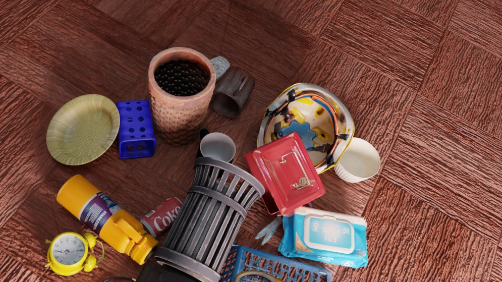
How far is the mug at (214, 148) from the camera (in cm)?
110.1
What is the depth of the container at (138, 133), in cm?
110.2
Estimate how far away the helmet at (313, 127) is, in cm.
114.1
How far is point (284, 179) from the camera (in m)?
0.977
